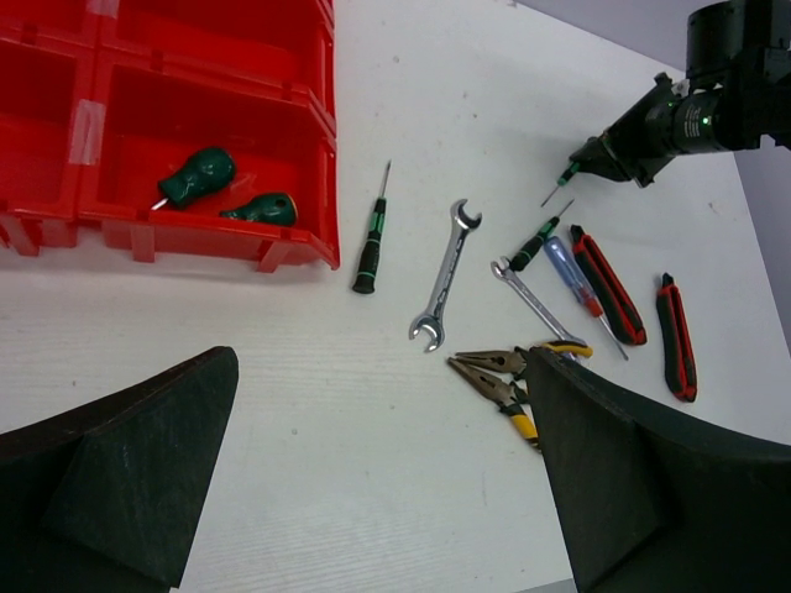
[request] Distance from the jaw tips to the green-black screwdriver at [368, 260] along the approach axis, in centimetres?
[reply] 21.7 centimetres
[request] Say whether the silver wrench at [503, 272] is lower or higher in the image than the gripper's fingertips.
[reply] higher
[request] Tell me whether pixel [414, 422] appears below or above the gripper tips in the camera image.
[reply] below
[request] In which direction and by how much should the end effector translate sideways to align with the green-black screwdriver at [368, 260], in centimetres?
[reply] 2.0 centimetres to the left
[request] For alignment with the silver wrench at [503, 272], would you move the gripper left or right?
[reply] right
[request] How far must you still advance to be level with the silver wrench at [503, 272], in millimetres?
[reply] 261 millimetres
